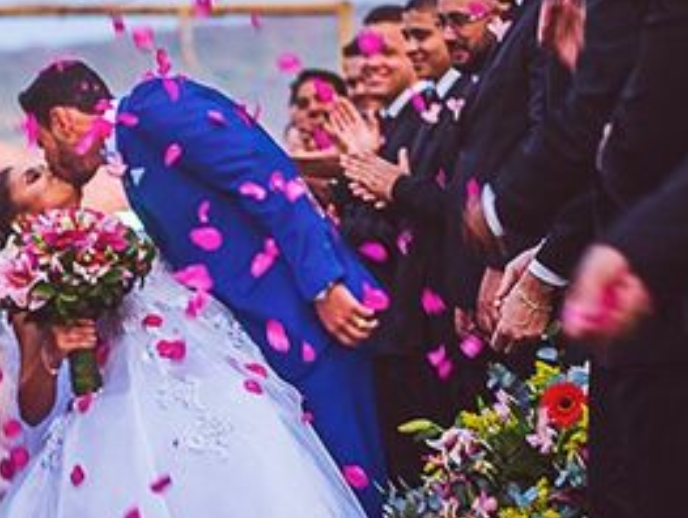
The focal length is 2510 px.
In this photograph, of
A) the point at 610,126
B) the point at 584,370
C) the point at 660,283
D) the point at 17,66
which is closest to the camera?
the point at 660,283

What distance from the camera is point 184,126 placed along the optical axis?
7.53m

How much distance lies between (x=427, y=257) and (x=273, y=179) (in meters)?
1.29

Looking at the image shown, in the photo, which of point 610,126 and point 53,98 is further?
point 53,98

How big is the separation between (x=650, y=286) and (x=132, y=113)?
424cm

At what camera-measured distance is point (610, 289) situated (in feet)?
11.2

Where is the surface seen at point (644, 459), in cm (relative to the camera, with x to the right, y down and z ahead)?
(62, 41, 521)

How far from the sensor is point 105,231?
7.36m

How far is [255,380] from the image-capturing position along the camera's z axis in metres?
7.30

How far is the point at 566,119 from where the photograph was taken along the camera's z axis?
219 inches

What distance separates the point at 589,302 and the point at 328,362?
4350mm

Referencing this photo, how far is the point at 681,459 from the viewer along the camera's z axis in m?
5.16

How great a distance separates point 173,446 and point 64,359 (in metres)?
0.51

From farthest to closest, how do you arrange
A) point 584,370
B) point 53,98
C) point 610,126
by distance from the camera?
point 53,98 → point 584,370 → point 610,126

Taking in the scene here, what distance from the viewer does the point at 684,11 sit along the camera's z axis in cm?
437

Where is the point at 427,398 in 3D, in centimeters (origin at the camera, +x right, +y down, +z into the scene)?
(29, 49, 883)

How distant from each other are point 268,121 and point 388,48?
7.62ft

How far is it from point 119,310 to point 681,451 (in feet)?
8.58

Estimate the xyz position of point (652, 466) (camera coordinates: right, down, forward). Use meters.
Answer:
(0.63, 0.43, 5.19)

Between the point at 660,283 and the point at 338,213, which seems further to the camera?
the point at 338,213

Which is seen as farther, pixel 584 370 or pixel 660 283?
pixel 584 370

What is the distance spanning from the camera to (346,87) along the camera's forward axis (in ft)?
38.6

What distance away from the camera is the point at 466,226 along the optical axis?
654cm
